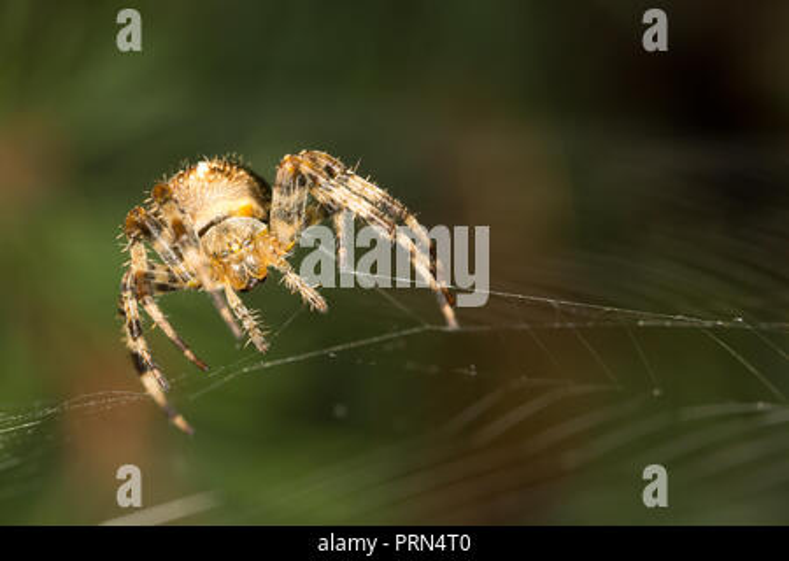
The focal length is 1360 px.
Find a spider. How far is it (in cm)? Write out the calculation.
Location: (246, 242)
Edge pixels: (123, 288), (390, 197)
Size in the image = sqrt((390 - 123)**2 + (288 - 197)**2) = 282 px
Real size ~ 1.9 cm
Distance = focal length * real size / size in the image = 1360 * 1.9 / 282 = 9.2 cm
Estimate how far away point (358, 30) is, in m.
0.12
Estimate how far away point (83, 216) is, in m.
0.10
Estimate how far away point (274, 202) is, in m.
0.09
